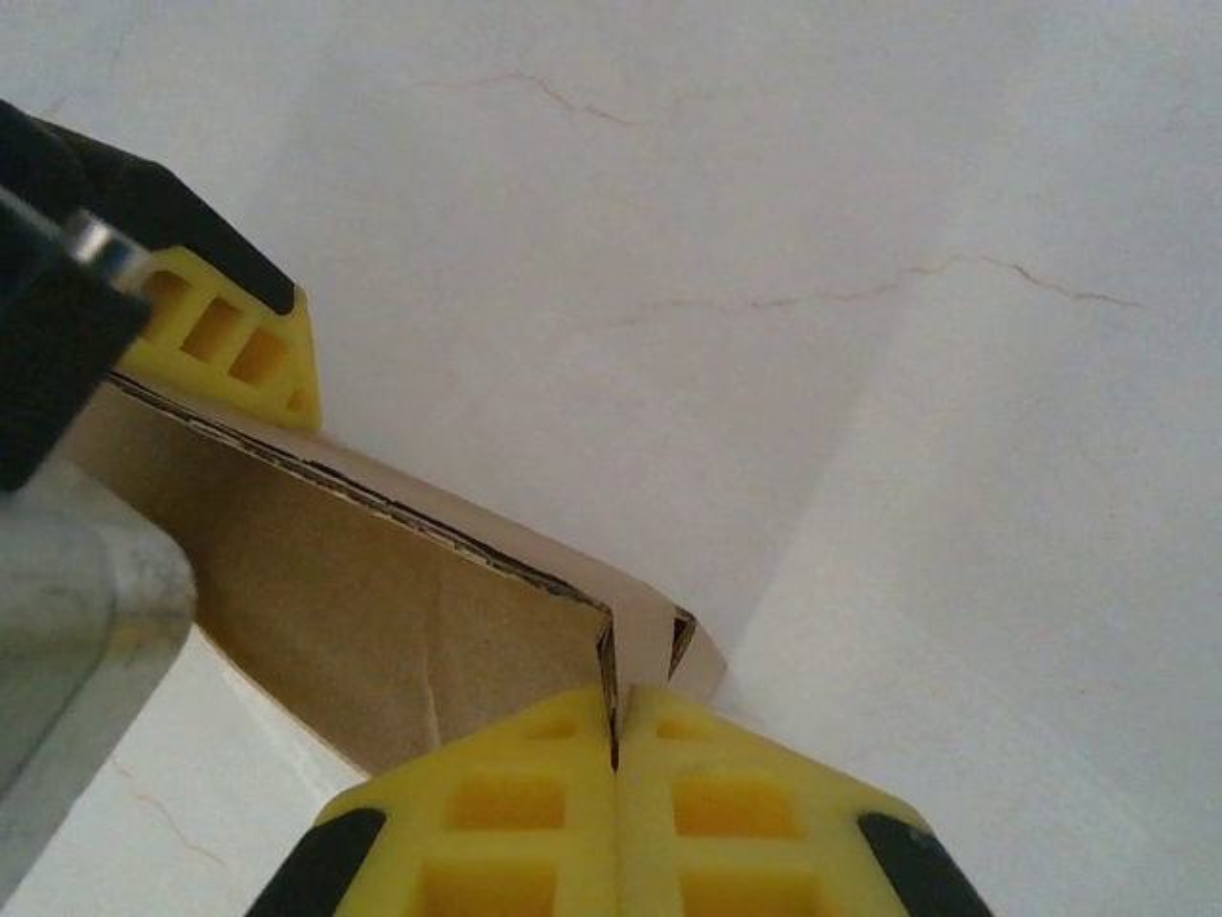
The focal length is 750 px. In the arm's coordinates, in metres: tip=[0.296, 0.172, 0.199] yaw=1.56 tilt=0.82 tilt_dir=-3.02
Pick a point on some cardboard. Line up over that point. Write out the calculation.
Cardboard: pixel (396, 612)
Where the gripper would land: (685, 726)
Gap right in the image ≈ -0.043 m
Gap up in the image ≈ 0.019 m
Image right, in the arm's axes = (cos(yaw), sin(yaw)) = (cos(1.56), sin(1.56)) = (0.011, 1.000)
Image up, in the arm's axes = (-sin(yaw), cos(yaw)) = (-1.000, 0.011)
Move = gap right · image right + gap up · image up = -0.043 · (0.011, 1.000) + 0.019 · (-1.000, 0.011) = (-0.019, -0.043) m
Target = tip + move = (0.296, 0.172) + (-0.019, -0.043) = (0.277, 0.129) m
Distance to move = √((-0.019)² + (-0.043)²) = 0.047 m
Lined up to begin with (within 0.02 m)? 0.047 ≥ 0.02, so no
